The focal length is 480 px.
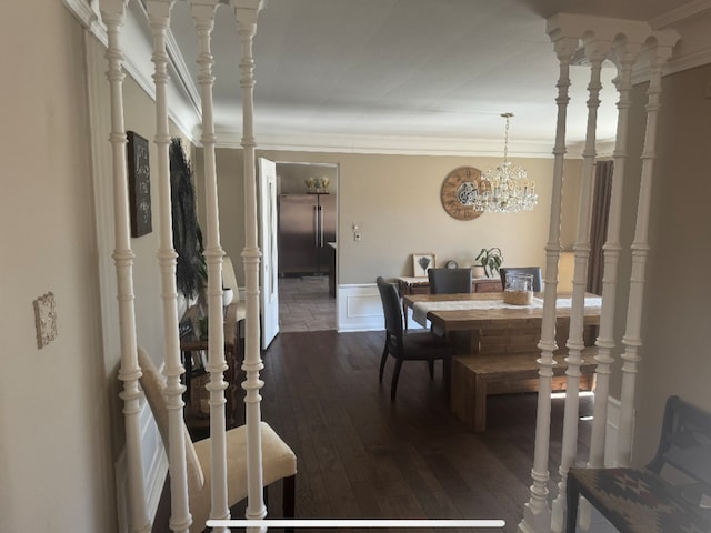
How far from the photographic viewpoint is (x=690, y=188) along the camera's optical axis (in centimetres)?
189

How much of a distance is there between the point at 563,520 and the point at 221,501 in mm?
1406

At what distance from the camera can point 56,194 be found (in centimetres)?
127

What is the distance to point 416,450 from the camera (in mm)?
2998

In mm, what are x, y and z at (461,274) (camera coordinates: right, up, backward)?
(1072, -84, -4828)

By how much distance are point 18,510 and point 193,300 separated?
2973 millimetres

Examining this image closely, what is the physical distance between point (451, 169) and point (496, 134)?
671 mm

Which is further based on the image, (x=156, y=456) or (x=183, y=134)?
(x=183, y=134)

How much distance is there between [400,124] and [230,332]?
8.92 feet

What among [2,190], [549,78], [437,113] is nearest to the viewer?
[2,190]

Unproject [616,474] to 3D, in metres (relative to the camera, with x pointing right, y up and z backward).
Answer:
(1.01, -0.81, -1.86)

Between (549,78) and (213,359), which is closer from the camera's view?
(213,359)

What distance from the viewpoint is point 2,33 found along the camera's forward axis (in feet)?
3.28

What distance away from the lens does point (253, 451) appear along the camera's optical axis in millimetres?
1699

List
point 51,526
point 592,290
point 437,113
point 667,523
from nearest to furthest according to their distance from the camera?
1. point 51,526
2. point 667,523
3. point 437,113
4. point 592,290

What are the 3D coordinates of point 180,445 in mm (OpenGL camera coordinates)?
(-601, -617, -1643)

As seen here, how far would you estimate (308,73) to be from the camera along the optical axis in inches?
113

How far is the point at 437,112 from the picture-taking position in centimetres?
412

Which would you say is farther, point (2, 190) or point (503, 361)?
point (503, 361)

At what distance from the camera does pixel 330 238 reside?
995 cm

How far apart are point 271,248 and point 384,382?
2042 mm

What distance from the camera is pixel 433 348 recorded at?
12.4 ft

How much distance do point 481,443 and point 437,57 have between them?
2361 mm
